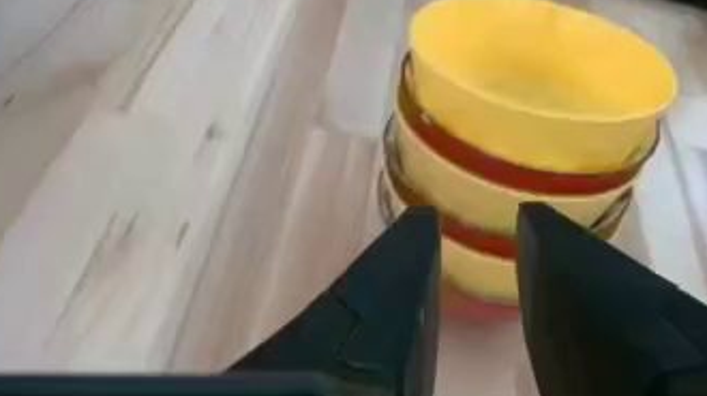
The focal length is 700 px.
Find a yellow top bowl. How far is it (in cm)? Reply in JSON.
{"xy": [540, 80], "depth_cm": 33.3}
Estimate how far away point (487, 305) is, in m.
0.32
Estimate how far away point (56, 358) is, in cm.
30.1
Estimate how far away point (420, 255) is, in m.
0.09
